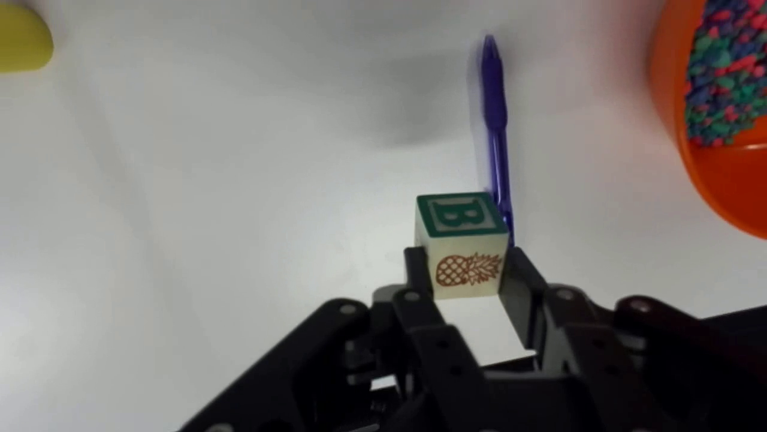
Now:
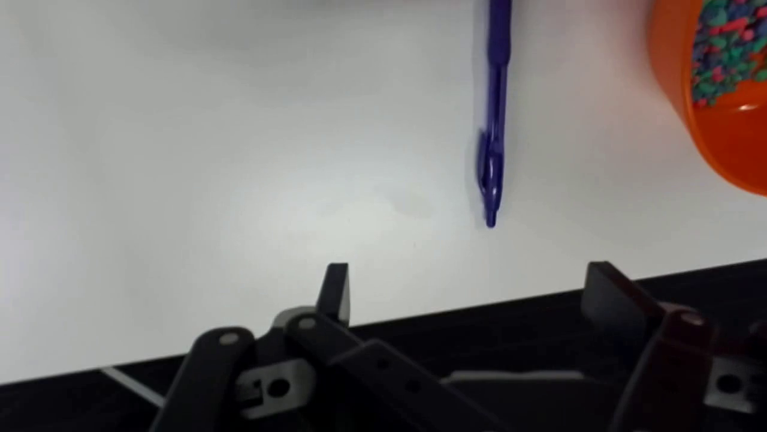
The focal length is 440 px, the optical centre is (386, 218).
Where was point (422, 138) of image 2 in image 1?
hidden
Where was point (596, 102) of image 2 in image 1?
[603, 151]
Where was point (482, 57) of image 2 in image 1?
[479, 122]
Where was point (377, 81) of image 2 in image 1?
[379, 156]
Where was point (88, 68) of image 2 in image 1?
[117, 172]
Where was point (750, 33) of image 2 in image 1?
[761, 69]
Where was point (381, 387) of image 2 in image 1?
on the gripper
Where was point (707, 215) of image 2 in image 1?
[744, 251]
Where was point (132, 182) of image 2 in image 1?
[162, 267]
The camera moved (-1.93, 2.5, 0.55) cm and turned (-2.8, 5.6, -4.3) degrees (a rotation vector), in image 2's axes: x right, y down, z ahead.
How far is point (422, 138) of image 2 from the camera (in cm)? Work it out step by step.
Match in image 1: hidden, so can't triangulate
Depth: about 24.9 cm
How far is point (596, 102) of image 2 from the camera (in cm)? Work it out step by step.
Match in image 1: (603, 151)
Lens distortion: small
Without the rotation = (603, 151) rotated by (2.8, -5.6, 4.3) degrees = (558, 147)
Parallax in y = 147 - 102 = 45 px
Pixels from centre = 147 - 218 = -71 px
Depth = (focal length * move down - pixels from centre * move ahead) / parallax = (440 * 2.5 - (-71) * 0.55) / 45 = (1100 - (-39.05)) / 45 = 1139.05 / 45 = 25.3 cm
